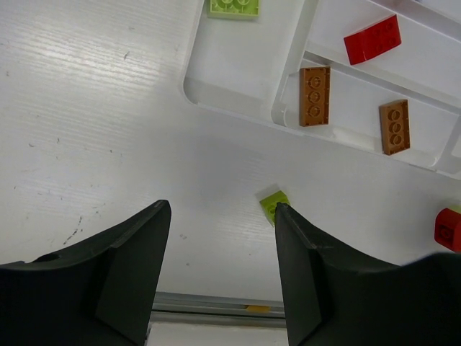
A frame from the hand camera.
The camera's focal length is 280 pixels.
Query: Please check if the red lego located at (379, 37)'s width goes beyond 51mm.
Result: no
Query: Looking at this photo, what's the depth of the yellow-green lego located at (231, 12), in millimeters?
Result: about 267mm
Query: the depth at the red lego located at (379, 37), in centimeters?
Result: about 30.9cm
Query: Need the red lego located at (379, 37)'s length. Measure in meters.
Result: about 0.060m
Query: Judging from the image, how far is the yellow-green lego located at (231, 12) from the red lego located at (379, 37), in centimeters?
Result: about 16.9cm
